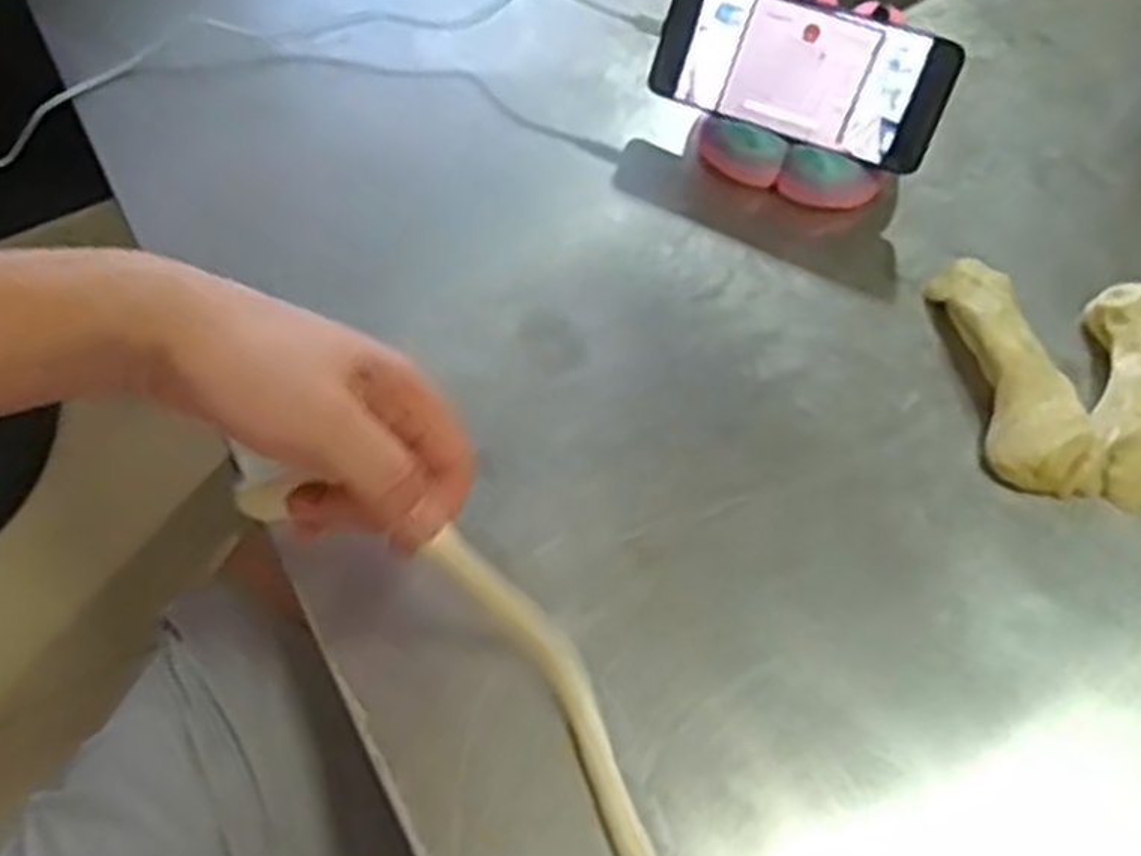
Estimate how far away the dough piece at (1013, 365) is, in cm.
56.6
